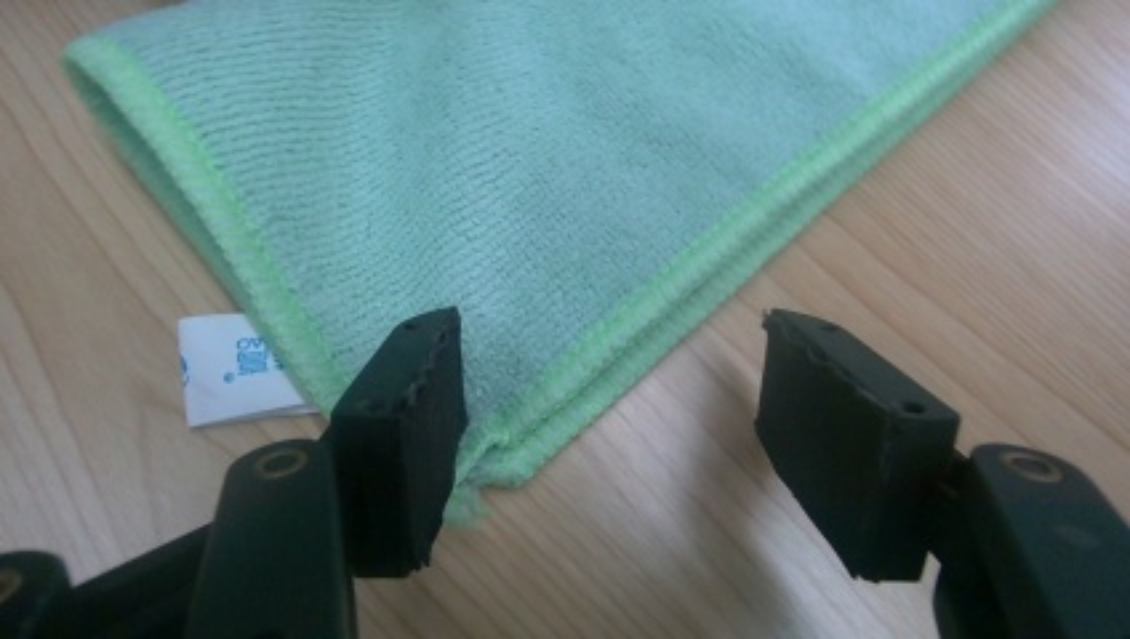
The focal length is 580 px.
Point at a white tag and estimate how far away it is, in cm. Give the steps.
Position in the image: (227, 368)
Opposite edges: (238, 315), (250, 416)
Size in the image = √((250 - 238)² + (416 - 315)²) = 102 px
Actual size ≈ 1.9 cm
Depth = focal length × actual size / size in the image = 580 × 1.9 / 102 = 10.8 cm
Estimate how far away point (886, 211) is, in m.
0.131
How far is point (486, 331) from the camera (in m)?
0.099
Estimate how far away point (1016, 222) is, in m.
0.132
